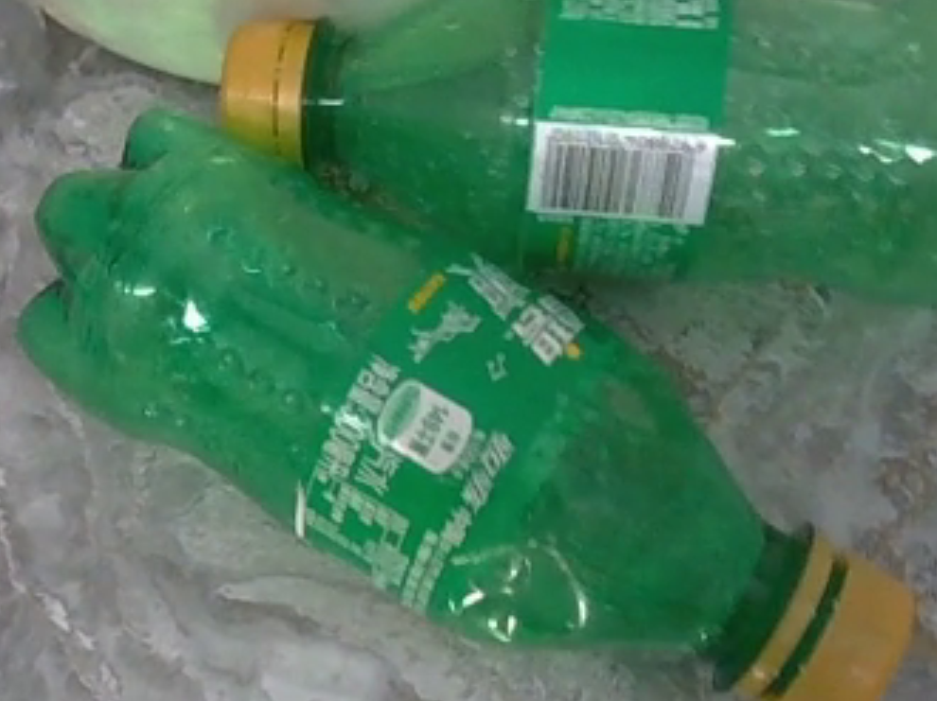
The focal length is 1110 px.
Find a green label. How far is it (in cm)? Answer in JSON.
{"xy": [640, 29], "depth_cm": 19.0}
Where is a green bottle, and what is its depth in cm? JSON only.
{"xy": [424, 412], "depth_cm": 17.1}
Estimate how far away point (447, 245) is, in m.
0.192
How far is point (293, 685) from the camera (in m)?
0.219
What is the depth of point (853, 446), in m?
0.226
